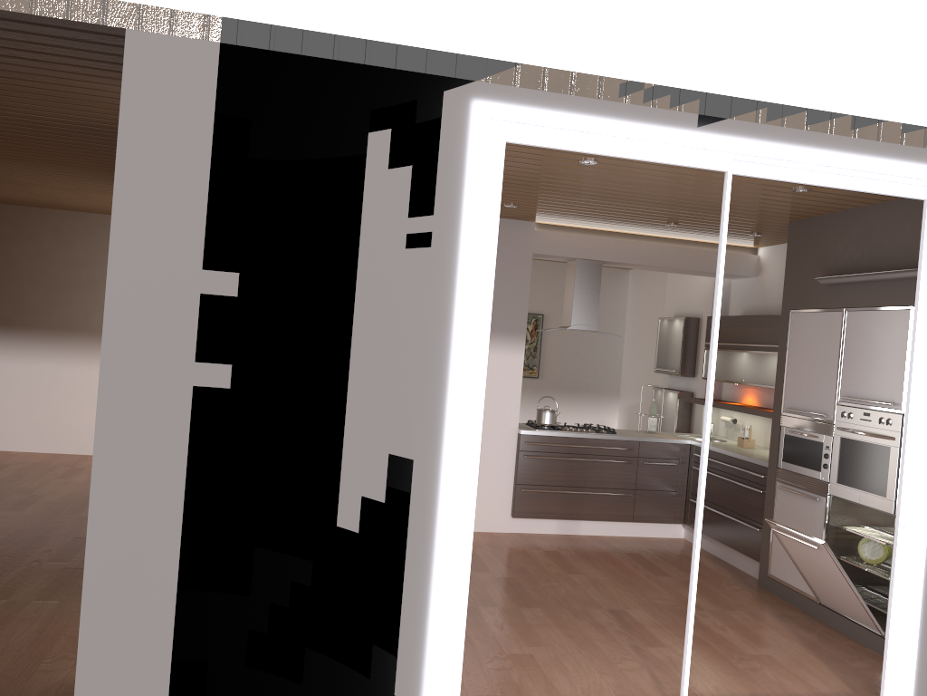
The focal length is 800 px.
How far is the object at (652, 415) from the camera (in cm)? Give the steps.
Edges: (653, 398), (651, 432)
Actual size ≈ 32.2 cm
Size in the image = √((653 - 651)² + (432 - 398)²) = 34 px
Depth = focal length × actual size / size in the image = 800 × 32.2 / 34 = 757.6 cm
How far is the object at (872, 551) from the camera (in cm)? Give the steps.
Edges: (857, 545), (890, 555)
Actual size ≈ 21.7 cm
Size in the image = √((890 - 857)² + (555 - 545)²) = 34 px
Depth = focal length × actual size / size in the image = 800 × 21.7 / 34 = 510.6 cm
